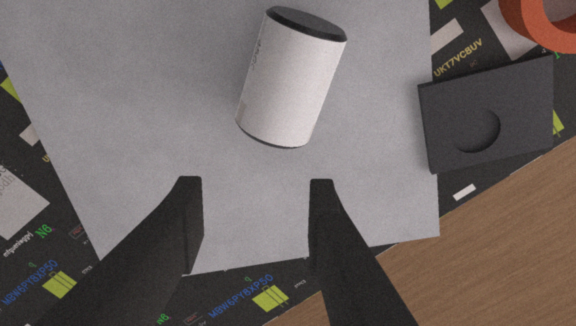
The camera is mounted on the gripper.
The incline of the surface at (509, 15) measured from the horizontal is 90 deg.
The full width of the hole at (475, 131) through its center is 5.1 centimetres.
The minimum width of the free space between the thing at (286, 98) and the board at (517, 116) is 9.4 centimetres.
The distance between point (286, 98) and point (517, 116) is 24.8 centimetres.
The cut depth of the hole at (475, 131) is 0.6 centimetres.
